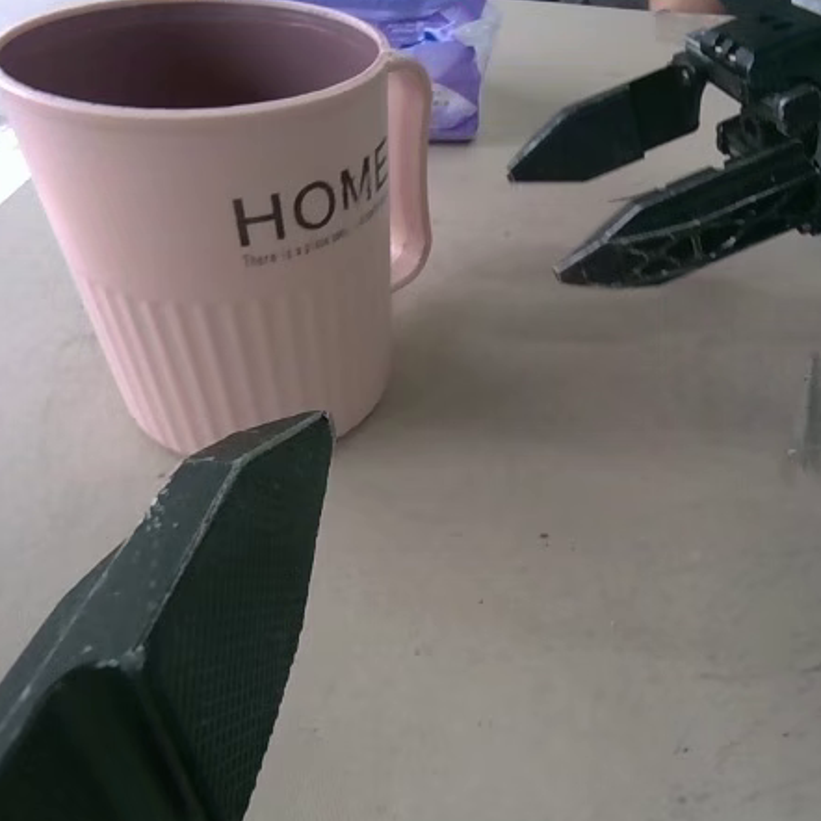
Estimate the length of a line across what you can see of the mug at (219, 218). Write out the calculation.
Actual size: about 10.1 cm
Edges: (56, 238), (425, 194)
Apparent size = sqrt((425 - 56)^2 + (238 - 194)^2) = 372 px
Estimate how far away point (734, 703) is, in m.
0.15
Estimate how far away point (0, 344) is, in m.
0.22
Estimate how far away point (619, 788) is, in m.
0.14
